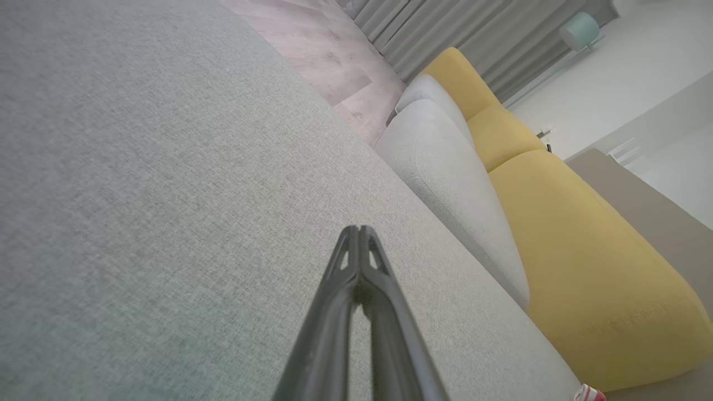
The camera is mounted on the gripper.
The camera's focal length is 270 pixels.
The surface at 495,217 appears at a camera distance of 85.7 centimeters.
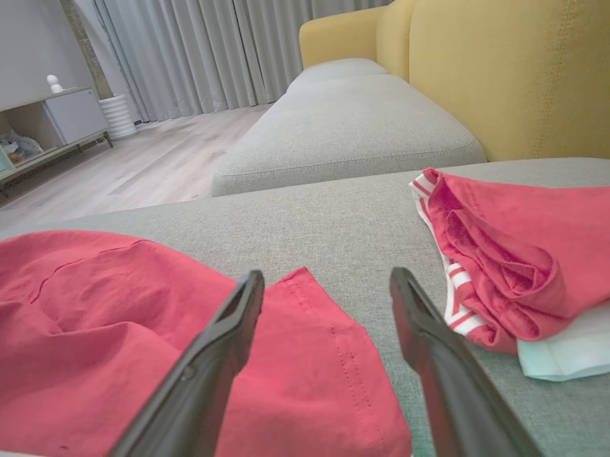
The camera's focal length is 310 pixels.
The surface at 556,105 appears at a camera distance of 45.7 centimeters.
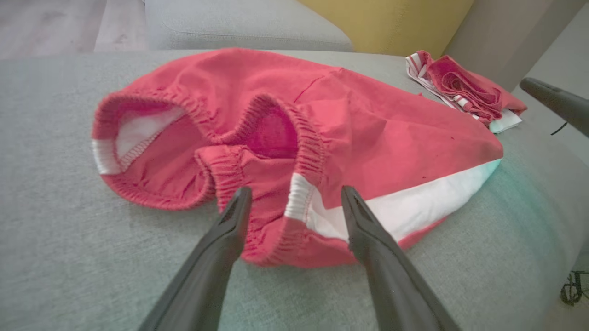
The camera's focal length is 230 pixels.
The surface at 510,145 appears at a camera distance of 31.1 centimeters.
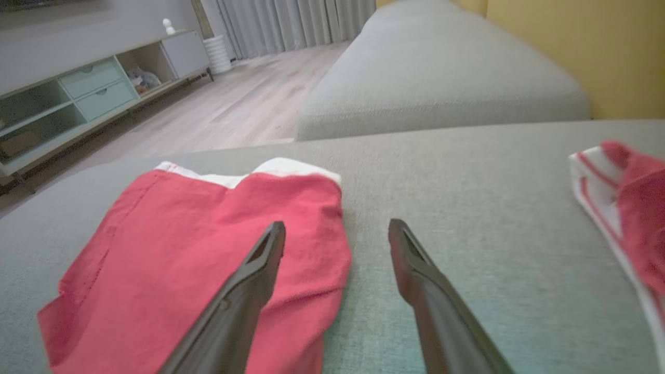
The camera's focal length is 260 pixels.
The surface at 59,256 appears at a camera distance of 23.6 centimeters.
